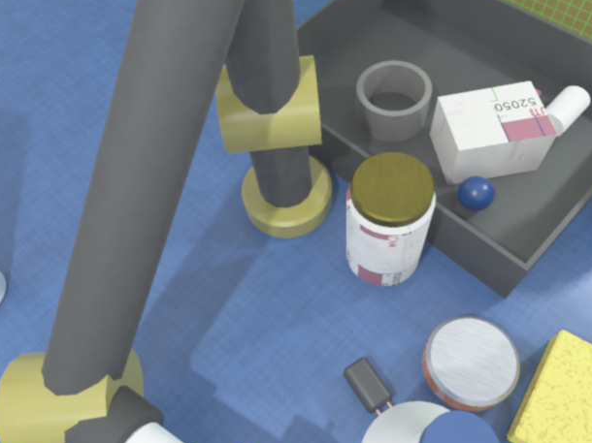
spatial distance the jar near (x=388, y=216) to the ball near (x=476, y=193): 17.4 centimetres
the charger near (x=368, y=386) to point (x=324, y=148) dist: 27.6 centimetres
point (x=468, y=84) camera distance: 67.8 centimetres
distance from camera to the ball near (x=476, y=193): 55.5 centimetres
